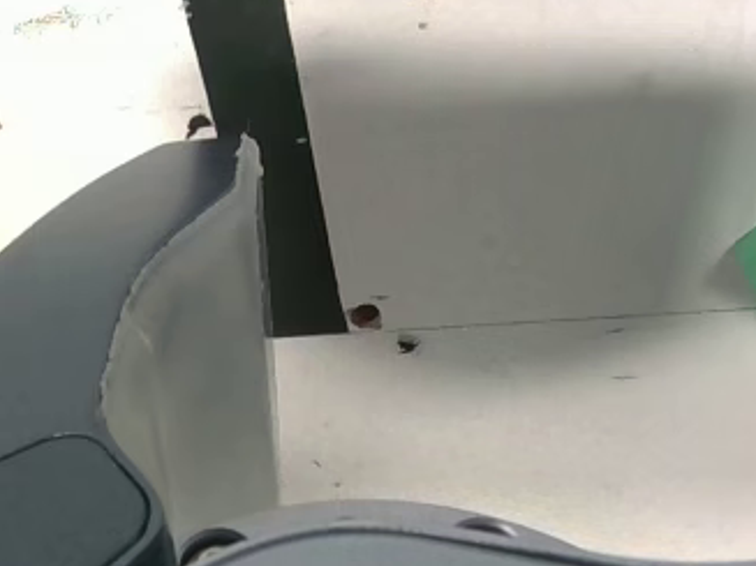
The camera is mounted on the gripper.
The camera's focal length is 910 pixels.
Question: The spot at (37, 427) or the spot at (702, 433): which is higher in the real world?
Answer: spot at (37, 427)

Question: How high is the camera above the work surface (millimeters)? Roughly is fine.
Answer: 167

